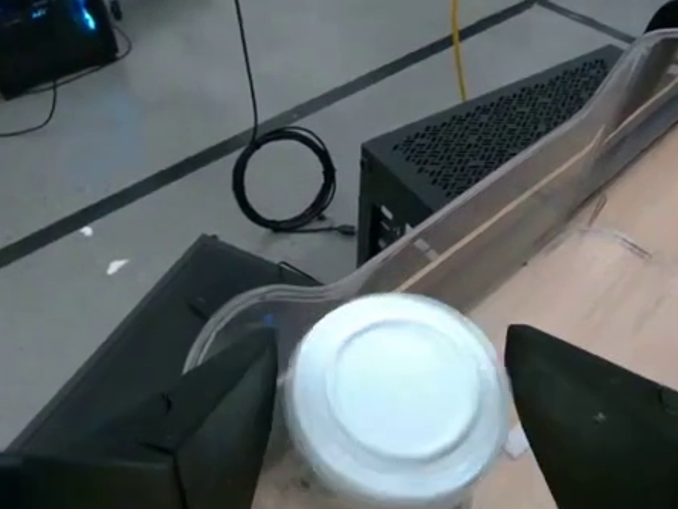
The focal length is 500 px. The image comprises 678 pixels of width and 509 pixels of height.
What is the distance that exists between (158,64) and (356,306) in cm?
208.4

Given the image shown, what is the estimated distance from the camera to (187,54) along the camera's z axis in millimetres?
1967

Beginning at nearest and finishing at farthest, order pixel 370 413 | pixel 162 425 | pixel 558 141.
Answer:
1. pixel 162 425
2. pixel 370 413
3. pixel 558 141

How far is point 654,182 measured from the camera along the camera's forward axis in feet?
0.971

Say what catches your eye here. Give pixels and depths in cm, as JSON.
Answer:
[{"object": "white lid", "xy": [397, 379], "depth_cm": 9.6}]

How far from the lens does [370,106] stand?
5.736 feet

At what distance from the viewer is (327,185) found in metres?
1.355

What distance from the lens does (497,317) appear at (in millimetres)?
235

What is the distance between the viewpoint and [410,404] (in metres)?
0.093

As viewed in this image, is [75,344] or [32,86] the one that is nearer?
[75,344]

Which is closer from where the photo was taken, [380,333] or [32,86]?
[380,333]

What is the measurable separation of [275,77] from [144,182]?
669mm

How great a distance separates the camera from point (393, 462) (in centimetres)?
8.8

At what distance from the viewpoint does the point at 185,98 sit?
5.843 ft

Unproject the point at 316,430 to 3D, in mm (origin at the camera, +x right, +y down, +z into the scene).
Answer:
(-4, 32, 90)

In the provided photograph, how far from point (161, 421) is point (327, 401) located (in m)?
0.035

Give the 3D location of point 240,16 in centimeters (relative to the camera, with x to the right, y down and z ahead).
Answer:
(-41.9, -101.2, 209.3)

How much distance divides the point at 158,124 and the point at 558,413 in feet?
5.907
